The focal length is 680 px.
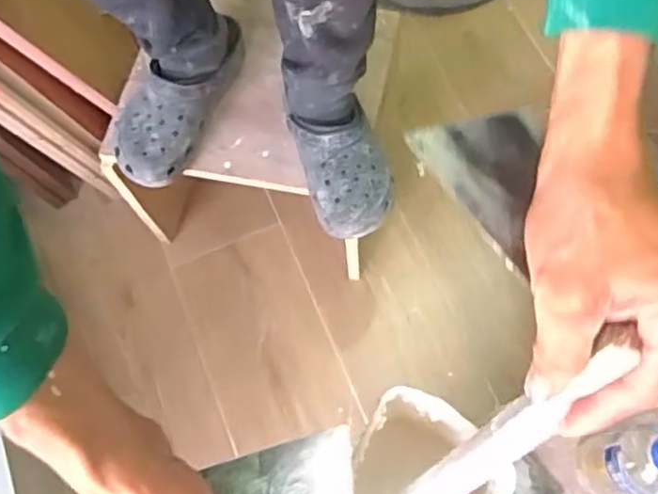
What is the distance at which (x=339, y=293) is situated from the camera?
113.8 cm

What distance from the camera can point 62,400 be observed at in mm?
329

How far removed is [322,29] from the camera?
0.696 meters

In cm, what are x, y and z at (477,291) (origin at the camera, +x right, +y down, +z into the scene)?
(24.0, 6.7, 108.5)

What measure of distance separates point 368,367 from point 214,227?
348 millimetres

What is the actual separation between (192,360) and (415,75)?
0.666 meters

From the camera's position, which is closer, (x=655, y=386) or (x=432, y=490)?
(x=655, y=386)

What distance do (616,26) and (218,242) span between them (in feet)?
3.117

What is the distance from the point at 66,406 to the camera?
1.079ft

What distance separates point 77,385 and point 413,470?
1.264 ft

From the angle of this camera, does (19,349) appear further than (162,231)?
No

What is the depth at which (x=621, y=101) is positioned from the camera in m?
0.268

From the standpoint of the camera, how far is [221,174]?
89.1 centimetres

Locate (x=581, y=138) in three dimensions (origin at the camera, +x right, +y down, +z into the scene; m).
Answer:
(0.104, -0.045, 0.270)

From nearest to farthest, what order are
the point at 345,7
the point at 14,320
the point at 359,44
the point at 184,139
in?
the point at 14,320 → the point at 345,7 → the point at 359,44 → the point at 184,139

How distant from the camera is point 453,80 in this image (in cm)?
118.5

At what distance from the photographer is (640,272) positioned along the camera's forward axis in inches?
10.04

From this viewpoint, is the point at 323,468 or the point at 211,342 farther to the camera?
the point at 211,342

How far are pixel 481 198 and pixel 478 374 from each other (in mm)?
804

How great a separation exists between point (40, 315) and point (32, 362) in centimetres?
2.3

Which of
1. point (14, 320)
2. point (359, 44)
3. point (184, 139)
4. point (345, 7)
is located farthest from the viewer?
point (184, 139)

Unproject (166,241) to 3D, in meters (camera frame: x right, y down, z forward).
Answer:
(-0.268, -0.014, 1.158)

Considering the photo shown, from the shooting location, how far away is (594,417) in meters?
0.290
